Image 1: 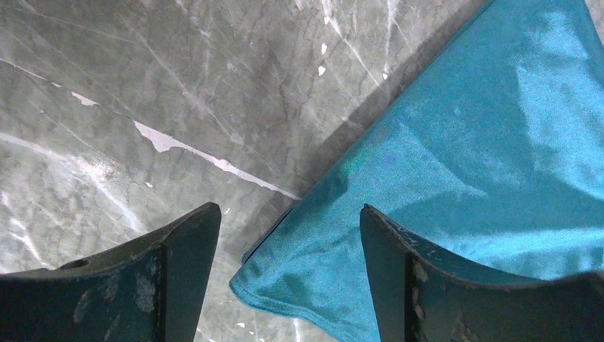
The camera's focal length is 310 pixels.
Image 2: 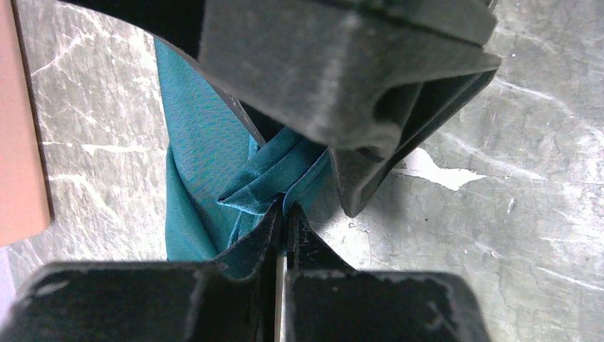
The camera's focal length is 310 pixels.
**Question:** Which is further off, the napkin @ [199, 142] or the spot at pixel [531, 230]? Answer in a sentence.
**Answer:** Looking at the napkin @ [199, 142] and the spot at pixel [531, 230], the one further back is the napkin @ [199, 142].

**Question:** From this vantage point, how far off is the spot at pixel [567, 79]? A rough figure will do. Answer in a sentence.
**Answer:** From where the picture was taken, the spot at pixel [567, 79] is about 11 cm away.

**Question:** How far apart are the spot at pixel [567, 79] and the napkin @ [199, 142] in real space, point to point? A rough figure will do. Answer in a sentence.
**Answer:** distance from the spot at pixel [567, 79] to the napkin @ [199, 142] is roughly 18 cm

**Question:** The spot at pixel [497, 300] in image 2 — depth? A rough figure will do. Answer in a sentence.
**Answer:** Relative to the camera, the spot at pixel [497, 300] in image 2 sits at a depth of 13 cm.

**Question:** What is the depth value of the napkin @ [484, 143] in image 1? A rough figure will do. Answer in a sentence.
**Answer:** The napkin @ [484, 143] in image 1 is at a depth of 19 cm.

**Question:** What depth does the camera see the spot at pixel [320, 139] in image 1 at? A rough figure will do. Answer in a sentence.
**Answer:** The estimated depth of the spot at pixel [320, 139] in image 1 from the camera is 17 cm.

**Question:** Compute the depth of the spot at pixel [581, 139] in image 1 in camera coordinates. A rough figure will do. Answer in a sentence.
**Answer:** The spot at pixel [581, 139] in image 1 has a depth from the camera of 19 cm.

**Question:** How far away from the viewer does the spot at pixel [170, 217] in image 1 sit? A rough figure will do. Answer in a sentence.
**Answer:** The spot at pixel [170, 217] in image 1 is at a depth of 18 cm.

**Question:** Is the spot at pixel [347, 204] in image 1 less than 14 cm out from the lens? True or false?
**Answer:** false

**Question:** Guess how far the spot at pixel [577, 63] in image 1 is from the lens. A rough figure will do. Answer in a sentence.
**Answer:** The z-distance from the camera to the spot at pixel [577, 63] in image 1 is 17 cm.

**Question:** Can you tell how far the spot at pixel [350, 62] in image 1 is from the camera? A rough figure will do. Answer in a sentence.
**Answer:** The range from the camera to the spot at pixel [350, 62] in image 1 is 16 cm.

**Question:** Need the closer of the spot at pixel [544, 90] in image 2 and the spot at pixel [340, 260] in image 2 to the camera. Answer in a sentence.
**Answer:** From the camera's viewpoint, the closer of the spot at pixel [544, 90] in image 2 and the spot at pixel [340, 260] in image 2 is the spot at pixel [340, 260] in image 2.

